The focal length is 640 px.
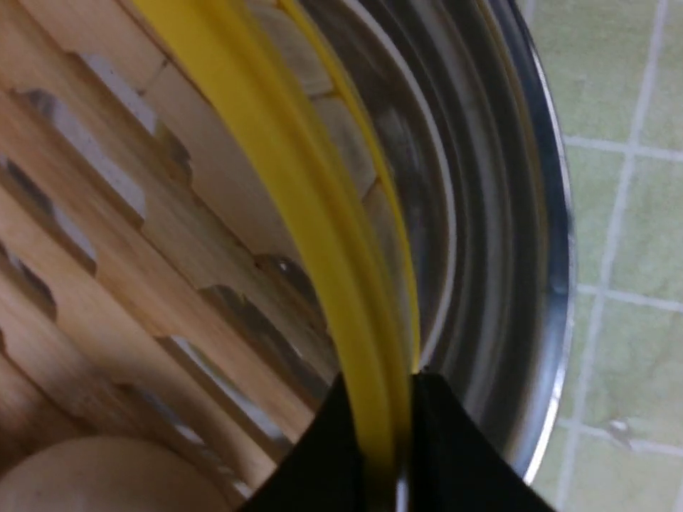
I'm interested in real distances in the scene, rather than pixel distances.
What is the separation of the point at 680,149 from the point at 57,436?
190mm

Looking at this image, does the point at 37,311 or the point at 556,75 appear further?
the point at 556,75

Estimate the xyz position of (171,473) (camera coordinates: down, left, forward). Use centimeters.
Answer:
(4.1, 3.2, 12.3)

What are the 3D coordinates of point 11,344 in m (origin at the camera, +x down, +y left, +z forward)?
(0.017, 0.061, 0.124)

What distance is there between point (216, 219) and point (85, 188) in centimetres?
2.3

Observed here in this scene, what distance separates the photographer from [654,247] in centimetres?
20.7

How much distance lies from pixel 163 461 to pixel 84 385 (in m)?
0.021

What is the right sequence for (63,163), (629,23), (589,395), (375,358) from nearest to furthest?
(375,358) → (63,163) → (629,23) → (589,395)

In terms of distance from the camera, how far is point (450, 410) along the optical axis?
0.098 meters

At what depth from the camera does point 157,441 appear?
125 mm

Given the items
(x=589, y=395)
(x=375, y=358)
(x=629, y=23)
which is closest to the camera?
(x=375, y=358)

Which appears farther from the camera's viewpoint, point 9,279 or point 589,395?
point 589,395

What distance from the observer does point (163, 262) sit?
0.384ft

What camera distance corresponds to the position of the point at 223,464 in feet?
0.412

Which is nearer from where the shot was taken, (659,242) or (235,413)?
(235,413)

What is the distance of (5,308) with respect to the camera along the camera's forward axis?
0.122 metres

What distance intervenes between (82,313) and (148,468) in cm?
3.1

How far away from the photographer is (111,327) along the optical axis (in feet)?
0.395

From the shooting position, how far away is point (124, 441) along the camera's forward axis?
0.406 ft

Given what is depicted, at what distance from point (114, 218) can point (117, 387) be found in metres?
0.032

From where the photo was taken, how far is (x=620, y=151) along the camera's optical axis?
0.673 feet

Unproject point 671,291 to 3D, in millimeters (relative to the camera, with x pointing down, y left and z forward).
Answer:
(12, -109, 207)

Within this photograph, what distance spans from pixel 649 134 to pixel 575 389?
90 millimetres
